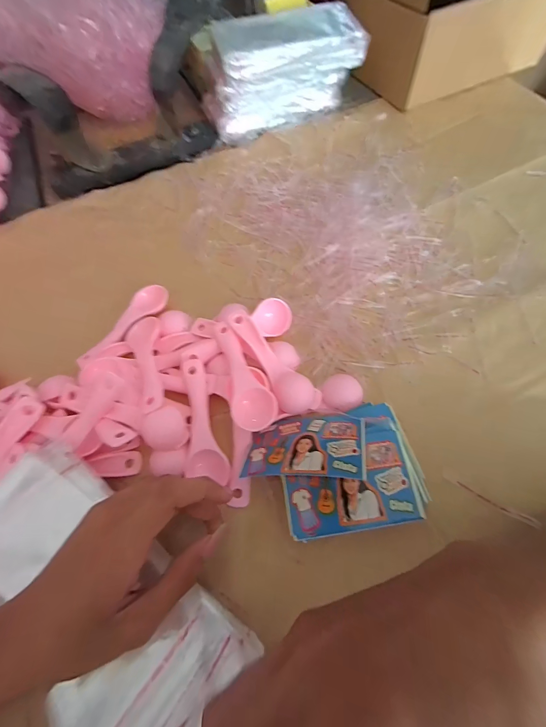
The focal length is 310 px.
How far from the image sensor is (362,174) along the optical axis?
1.308ft

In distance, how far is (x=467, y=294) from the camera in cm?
31.3

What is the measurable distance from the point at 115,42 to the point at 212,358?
436 millimetres

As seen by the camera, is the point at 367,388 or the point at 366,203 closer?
the point at 367,388

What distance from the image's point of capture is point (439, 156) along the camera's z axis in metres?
0.417

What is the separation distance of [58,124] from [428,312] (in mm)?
516

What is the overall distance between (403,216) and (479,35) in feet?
1.046

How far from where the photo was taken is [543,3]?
1.380ft

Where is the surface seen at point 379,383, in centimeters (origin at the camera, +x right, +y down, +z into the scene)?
(9.5, 1.8, 28.0)

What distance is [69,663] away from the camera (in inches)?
6.65

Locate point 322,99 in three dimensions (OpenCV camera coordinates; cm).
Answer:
(7.7, -40.4, 48.1)

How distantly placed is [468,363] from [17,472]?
373 mm

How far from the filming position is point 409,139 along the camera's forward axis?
44.3 cm

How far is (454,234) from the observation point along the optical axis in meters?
0.349

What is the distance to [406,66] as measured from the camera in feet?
1.419

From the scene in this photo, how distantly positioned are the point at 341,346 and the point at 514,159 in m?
0.348

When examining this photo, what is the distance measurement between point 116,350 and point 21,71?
15.77 inches

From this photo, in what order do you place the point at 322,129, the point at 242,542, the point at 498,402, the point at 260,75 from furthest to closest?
the point at 322,129, the point at 260,75, the point at 498,402, the point at 242,542

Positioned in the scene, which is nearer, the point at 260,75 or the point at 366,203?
the point at 366,203

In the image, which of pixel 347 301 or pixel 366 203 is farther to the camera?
pixel 366 203

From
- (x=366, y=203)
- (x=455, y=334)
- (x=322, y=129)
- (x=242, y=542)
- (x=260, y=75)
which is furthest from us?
(x=322, y=129)

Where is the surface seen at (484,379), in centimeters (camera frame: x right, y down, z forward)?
(18.5, 1.4, 27.4)

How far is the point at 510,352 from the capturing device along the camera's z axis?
0.286m
